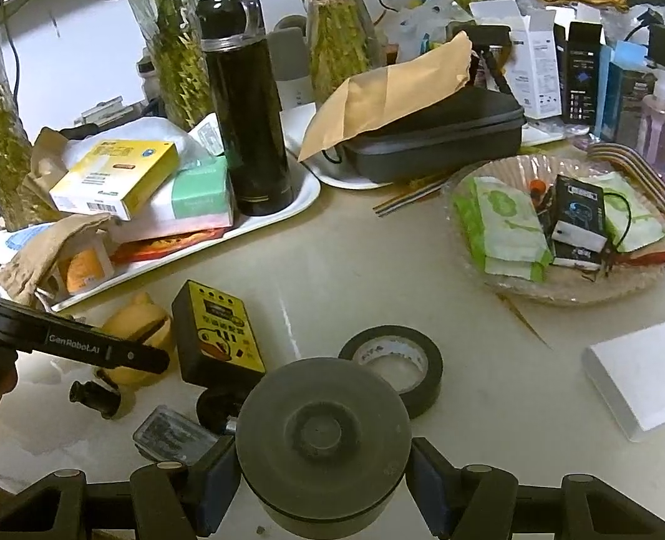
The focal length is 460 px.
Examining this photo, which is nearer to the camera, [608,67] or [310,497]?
[310,497]

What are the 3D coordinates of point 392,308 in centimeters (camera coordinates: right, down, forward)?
(4.9, 3.1, 38.1)

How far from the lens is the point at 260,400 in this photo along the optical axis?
0.136 m

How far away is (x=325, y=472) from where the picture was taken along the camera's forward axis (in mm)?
119

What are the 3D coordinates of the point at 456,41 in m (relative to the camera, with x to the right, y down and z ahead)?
(0.133, -0.254, 0.457)

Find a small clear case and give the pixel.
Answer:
(165, 432)

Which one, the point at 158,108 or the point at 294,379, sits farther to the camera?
the point at 158,108

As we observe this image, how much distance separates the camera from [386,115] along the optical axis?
0.439 meters

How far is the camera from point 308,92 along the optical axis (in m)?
0.821

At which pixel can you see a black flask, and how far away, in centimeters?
(246,108), 43.6 centimeters

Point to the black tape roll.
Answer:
[393,360]

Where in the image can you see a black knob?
(93, 395)

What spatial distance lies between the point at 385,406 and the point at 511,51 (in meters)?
0.618

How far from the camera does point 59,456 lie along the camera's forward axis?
0.976 ft

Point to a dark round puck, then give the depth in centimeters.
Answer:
(321,432), 12.7 centimeters

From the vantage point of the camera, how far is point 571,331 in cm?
33.3

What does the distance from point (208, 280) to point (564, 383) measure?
0.324 m

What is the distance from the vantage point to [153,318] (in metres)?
0.336

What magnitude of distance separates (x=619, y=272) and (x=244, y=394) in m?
0.330

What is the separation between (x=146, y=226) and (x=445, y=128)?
0.325 meters

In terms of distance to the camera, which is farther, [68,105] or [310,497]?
[68,105]

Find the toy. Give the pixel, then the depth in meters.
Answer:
[140,317], 0.333 meters

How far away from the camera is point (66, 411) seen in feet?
1.086
